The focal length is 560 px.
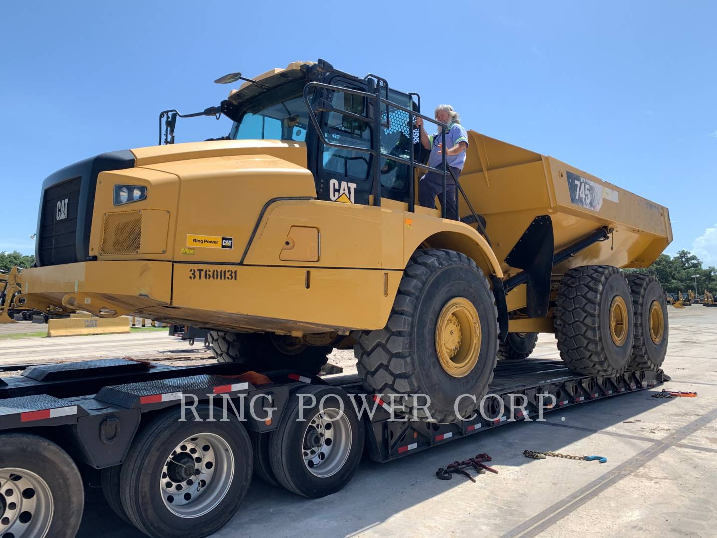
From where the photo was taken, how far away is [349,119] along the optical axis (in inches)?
188

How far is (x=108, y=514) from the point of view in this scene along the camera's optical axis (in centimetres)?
409

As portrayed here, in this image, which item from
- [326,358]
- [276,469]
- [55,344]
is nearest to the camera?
[276,469]

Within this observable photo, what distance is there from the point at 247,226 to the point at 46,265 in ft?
6.12

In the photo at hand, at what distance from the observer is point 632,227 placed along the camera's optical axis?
9.02m

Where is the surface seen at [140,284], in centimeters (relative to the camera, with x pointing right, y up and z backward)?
(-135, -9, -345)

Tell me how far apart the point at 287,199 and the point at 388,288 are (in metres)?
1.11

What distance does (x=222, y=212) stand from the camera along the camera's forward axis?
3.66 metres

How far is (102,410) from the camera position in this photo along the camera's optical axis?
348 cm

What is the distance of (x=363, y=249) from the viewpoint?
14.0 ft

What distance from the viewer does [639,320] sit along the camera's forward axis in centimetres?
834

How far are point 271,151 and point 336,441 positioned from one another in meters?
2.42

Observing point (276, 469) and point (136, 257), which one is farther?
point (276, 469)

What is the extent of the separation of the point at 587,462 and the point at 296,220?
3.67 metres

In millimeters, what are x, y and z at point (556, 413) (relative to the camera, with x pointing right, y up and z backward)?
(2679, -1953, -7527)

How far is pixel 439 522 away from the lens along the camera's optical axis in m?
3.90

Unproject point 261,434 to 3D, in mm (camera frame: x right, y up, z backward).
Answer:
(-739, -1259, -4254)

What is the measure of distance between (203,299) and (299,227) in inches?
32.9

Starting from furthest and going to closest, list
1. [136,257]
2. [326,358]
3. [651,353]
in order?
[651,353], [326,358], [136,257]

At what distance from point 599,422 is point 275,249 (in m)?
5.18

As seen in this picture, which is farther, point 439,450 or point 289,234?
point 439,450

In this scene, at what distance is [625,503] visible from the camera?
4.23 m

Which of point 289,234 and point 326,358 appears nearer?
point 289,234
